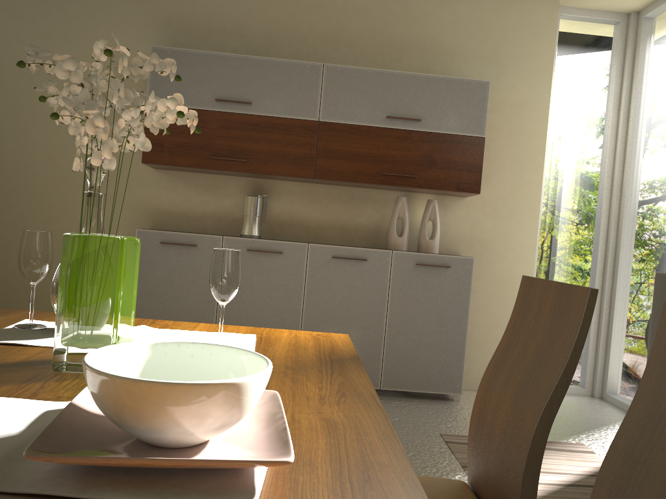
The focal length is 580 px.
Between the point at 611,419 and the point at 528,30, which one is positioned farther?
the point at 528,30

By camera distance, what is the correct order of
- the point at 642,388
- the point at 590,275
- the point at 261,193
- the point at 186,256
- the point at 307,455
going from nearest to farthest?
the point at 307,455, the point at 642,388, the point at 186,256, the point at 261,193, the point at 590,275

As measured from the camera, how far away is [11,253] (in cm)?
416

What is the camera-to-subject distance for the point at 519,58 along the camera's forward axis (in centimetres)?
433

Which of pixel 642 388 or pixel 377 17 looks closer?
pixel 642 388

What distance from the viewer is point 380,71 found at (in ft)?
12.9

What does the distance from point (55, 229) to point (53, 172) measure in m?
0.41

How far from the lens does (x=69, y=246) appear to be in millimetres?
1023

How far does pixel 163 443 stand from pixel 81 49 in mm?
4170

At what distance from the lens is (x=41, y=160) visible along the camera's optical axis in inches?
163

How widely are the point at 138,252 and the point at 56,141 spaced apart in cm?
352

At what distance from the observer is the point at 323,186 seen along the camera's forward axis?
427 cm

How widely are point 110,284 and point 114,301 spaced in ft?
0.10

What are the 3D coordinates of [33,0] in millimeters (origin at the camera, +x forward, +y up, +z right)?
(4117, 1780, -2138)

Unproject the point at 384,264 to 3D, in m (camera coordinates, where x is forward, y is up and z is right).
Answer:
(3.97, -0.11, 0.36)

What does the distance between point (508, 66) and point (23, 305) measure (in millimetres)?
3974

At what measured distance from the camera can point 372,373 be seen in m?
3.98

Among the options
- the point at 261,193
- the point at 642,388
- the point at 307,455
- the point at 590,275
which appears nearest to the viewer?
the point at 307,455

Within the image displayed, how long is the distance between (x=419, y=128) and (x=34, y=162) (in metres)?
2.76

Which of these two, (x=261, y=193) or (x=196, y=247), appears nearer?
(x=196, y=247)

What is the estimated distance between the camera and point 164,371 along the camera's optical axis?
824 mm

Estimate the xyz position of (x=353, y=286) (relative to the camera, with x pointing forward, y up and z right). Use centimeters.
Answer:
(396, -26, 14)

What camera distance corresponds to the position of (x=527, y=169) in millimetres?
4356
